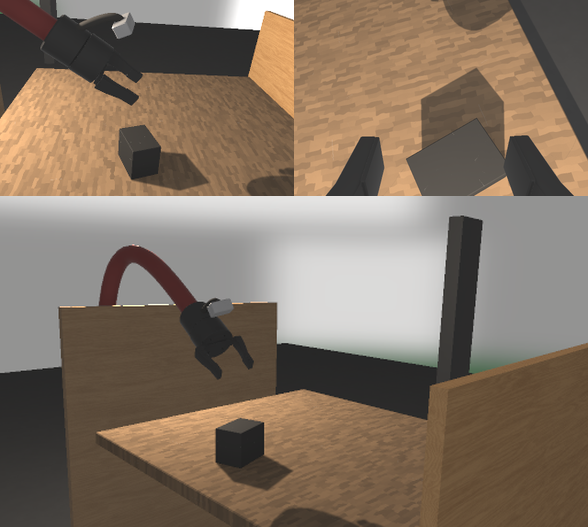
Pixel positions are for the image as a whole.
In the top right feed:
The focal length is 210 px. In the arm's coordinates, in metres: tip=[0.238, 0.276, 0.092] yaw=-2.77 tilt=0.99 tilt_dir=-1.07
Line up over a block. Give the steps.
Block: at (458, 163)
Going straight down, the gripper lands at: (462, 175)
Gap right in the picture ≈ -0.002 m
Gap up in the picture ≈ 0.011 m
Picture right, in the arm's axes = (cos(yaw), sin(yaw)) = (cos(-2.77), sin(-2.77)) = (-0.932, -0.363)
Picture up, in the arm's axes = (-sin(yaw), cos(yaw)) = (0.363, -0.932)
Move = gap right · picture right + gap up · picture up = -0.002 · (-0.932, -0.363) + 0.011 · (0.363, -0.932) = (0.006, -0.010) m
Target = tip + move = (0.238, 0.276) + (0.006, -0.010) = (0.244, 0.266) m
Distance to move = √(0.006² + (-0.010)²) = 0.012 m
Lined up to begin with (within 0.02 m)? 0.012 < 0.02, so yes
